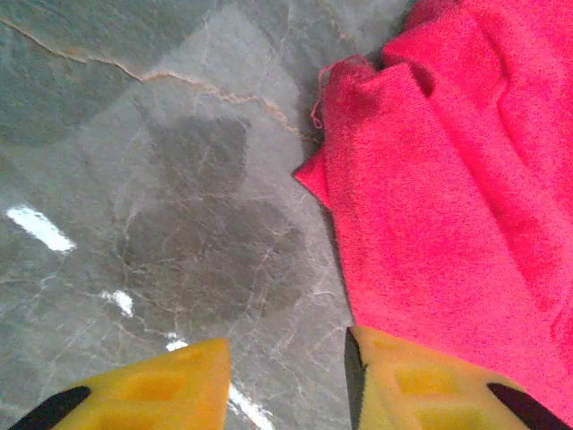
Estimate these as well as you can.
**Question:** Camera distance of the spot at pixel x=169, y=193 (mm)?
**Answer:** 108 mm

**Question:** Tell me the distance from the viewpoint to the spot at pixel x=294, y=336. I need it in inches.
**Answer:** 4.9 in

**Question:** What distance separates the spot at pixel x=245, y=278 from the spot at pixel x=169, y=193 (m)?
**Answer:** 0.037 m

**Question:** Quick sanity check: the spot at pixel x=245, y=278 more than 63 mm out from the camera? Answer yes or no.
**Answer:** yes

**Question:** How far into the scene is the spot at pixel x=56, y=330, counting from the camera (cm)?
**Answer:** 10.7 cm

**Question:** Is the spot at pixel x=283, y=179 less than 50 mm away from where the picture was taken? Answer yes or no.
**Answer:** no

